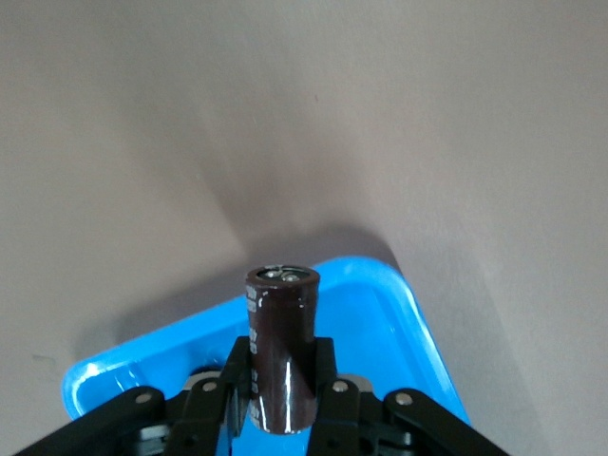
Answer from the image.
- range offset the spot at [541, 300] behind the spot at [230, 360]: 89 mm
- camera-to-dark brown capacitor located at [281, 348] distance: 136 mm
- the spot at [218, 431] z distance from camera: 89 mm
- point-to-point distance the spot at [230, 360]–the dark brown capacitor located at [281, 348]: 21 mm
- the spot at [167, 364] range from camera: 274 mm
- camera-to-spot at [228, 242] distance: 246 mm
